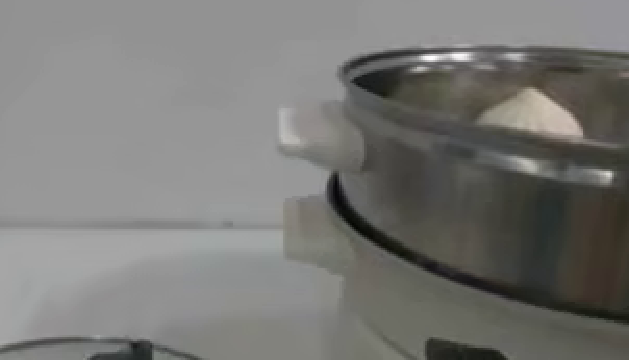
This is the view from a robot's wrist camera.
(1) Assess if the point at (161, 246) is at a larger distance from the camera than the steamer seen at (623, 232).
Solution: Yes.
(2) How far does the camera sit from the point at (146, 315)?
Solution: 556 mm.
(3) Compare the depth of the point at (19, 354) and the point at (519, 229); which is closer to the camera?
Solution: The point at (519, 229).
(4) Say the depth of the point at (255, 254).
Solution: 672 mm.
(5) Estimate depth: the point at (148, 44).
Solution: 666 mm.
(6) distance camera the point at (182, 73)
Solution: 678 mm.
